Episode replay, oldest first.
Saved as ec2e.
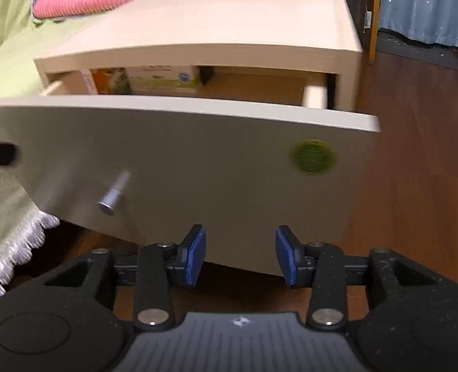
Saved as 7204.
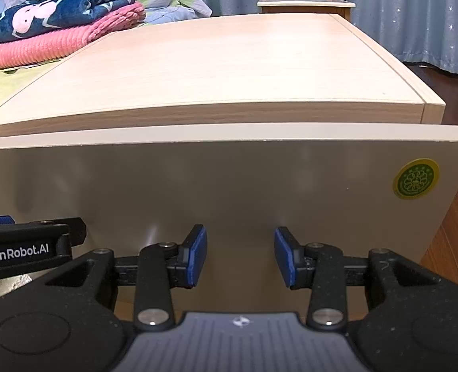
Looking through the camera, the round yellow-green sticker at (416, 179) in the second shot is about one hundred eighteen millimetres away.
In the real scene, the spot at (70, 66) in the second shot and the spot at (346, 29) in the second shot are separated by three hundred twenty-seven millimetres, point to point.
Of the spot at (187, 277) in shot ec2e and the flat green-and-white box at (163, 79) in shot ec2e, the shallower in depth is the spot at (187, 277) in shot ec2e.
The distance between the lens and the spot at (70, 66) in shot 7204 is two hundred ninety-four millimetres.
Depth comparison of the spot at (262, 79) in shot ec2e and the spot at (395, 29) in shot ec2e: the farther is the spot at (395, 29) in shot ec2e.
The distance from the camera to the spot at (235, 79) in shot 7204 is one hundred eighty-seven millimetres.
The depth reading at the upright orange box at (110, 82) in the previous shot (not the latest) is four hundred five millimetres.
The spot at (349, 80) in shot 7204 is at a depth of one hundred seventy-one millimetres.
